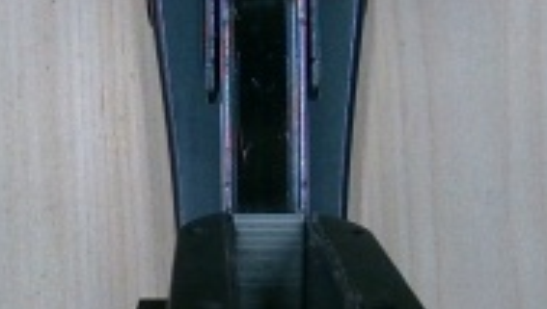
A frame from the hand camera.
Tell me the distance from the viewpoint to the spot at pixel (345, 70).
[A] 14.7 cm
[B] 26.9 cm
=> A
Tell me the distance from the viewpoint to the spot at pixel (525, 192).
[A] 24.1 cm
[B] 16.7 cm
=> B
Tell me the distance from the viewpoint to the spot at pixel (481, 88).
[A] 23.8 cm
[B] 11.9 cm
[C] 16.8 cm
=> C
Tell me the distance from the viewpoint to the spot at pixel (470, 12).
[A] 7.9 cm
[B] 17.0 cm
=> B
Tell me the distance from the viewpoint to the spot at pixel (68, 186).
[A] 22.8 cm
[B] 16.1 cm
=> B
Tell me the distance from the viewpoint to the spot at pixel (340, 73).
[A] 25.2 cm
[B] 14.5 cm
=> B
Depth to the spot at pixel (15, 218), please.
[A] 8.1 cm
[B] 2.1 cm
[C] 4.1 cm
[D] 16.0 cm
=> D
